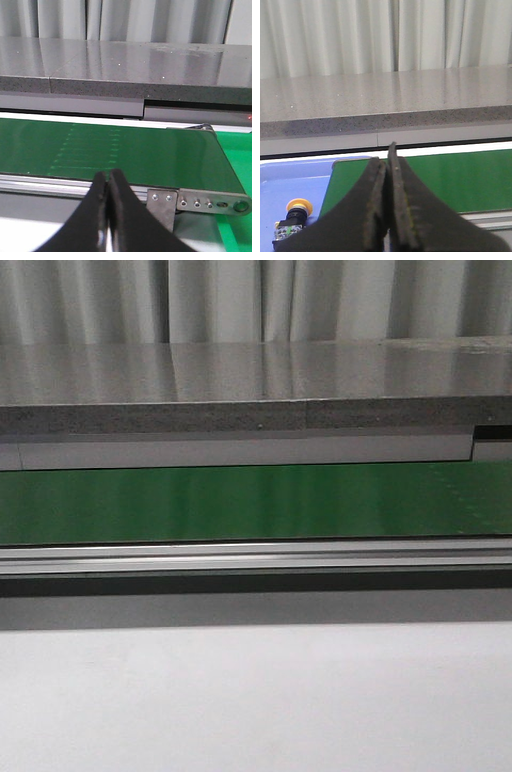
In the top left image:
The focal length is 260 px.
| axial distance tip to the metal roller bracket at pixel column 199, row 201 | 14.4 centimetres |
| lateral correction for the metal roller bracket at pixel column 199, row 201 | right |
